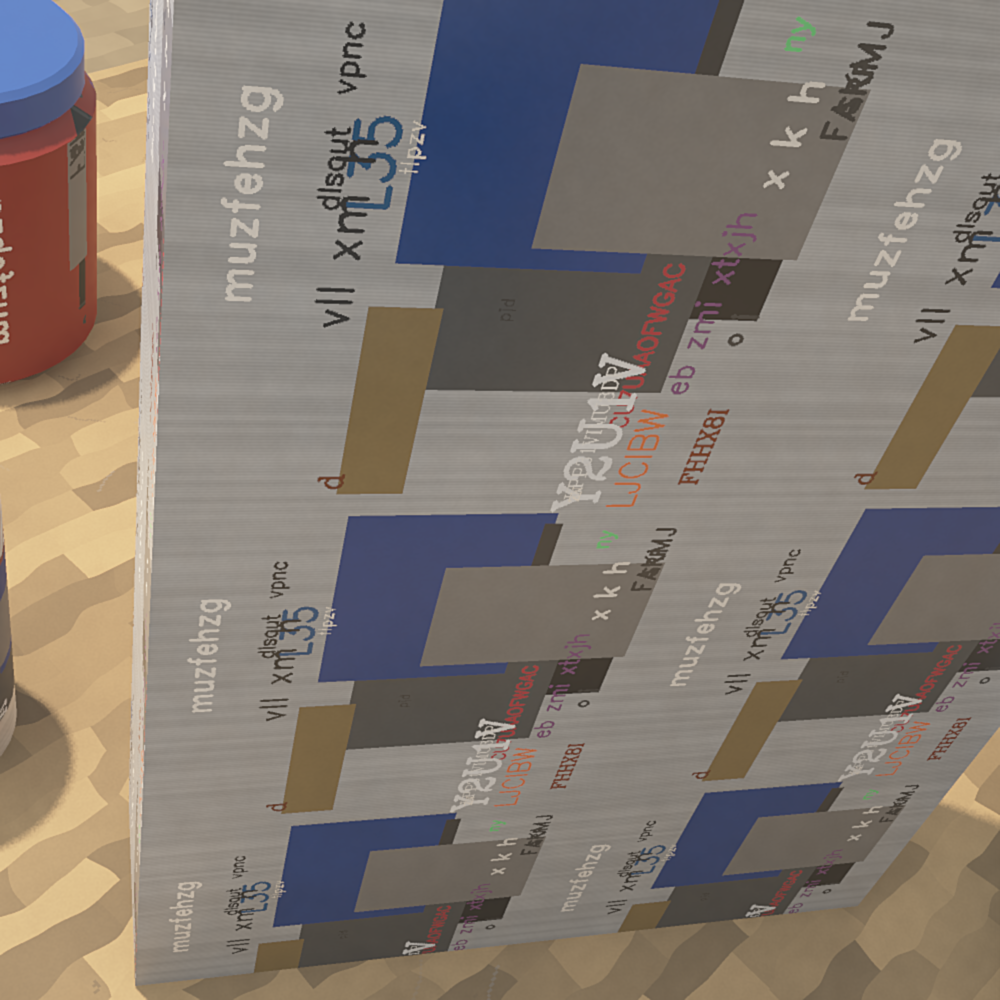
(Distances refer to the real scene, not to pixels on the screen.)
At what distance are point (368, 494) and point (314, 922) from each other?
0.147 meters

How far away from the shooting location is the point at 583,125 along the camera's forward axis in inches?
7.01

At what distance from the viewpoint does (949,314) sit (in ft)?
0.717

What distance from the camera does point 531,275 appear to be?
0.638 ft

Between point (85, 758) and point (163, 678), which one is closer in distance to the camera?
point (163, 678)

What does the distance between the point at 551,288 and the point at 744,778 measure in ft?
0.529

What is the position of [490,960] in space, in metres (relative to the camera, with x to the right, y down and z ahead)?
(-0.002, 0.119, 0.353)

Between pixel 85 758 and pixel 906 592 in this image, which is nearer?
pixel 906 592

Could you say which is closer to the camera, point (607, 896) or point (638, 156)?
point (638, 156)

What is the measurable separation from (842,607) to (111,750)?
8.15 inches

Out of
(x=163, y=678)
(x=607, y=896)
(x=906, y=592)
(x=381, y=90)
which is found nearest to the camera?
(x=381, y=90)

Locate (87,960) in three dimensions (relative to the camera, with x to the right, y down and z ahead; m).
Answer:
(-0.100, 0.112, 0.331)

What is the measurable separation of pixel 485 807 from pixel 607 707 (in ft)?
0.134

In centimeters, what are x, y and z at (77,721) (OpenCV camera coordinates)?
(-11.7, 6.1, 37.7)

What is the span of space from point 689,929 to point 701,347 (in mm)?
213

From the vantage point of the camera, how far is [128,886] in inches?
13.65

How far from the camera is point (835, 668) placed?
0.952 feet

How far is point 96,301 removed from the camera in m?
0.483

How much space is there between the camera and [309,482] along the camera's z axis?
216 mm

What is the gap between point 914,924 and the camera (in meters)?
0.387

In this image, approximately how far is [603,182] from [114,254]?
37.9cm

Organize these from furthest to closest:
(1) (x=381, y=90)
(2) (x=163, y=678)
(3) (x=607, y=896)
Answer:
(3) (x=607, y=896)
(2) (x=163, y=678)
(1) (x=381, y=90)

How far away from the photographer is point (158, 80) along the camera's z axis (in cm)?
18.7
